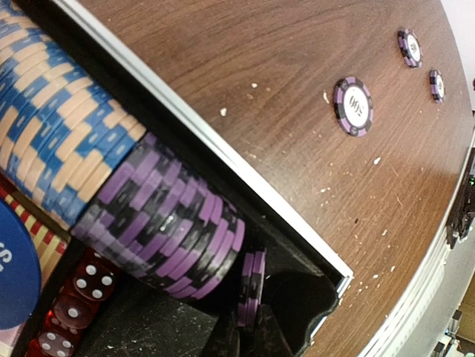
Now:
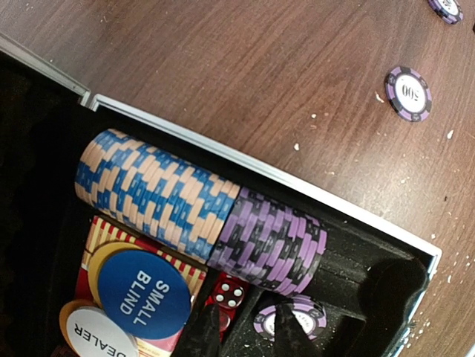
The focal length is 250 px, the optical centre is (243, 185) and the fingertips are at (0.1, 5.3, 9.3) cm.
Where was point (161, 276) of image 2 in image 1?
[3, 236]
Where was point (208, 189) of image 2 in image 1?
[102, 114]
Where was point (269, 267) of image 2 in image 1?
[163, 256]
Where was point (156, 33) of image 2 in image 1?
out of view
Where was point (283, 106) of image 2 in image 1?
[224, 61]
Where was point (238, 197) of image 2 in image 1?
[141, 141]
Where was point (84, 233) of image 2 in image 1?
out of view
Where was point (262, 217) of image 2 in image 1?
[168, 180]
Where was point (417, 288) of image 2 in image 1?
[324, 309]
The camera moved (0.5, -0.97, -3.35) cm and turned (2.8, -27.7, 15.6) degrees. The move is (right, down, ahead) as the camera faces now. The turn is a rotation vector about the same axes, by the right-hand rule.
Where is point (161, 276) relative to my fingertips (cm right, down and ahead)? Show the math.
Match in image 1: (3, 236)
Lens distortion: too large to triangulate
Depth by eye ≈ 10.4 cm
Right of the camera ≈ -3.7 cm
Down from the camera ≈ 4.1 cm
Offset = (right, down, depth) - fingertips = (-3.7, 4.1, 10.4) - (0.1, 5.3, 9.3) = (-3.8, -1.2, 1.1) cm
Between the fingers? maybe
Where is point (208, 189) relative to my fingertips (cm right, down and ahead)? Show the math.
Match in image 1: (102, 114)
Lens distortion: large, but it mostly cancels out here
Corrected for the turn = (102, 114) rotated by (-2.8, 27.7, -15.6) degrees = (225, 155)
Disparity in y = 155 - 189 = -34 px
Pixels from centre = 155 - 185 = -30 px
Depth = (focal length × move down - pixels from centre × move ahead) / disparity = (250 × (-0.97) - (-30) × (-3.35)) / (-34) = (-242.5 - 100.5) / (-34) = -343 / (-34) = 10.1 cm
Right of the camera = (x - centre x) × depth / focal length = (208 - 243) × 10.1 / 250 = -1.4 cm
Down from the camera = (y - centre y) × depth / focal length = (189 - 185) × 10.1 / 250 = 0.2 cm
Offset = (right, down, depth) - fingertips = (-1.4, 0.2, 10.1) - (0.1, 5.3, 9.3) = (-1.5, -5.1, 0.8) cm
Between the fingers? no
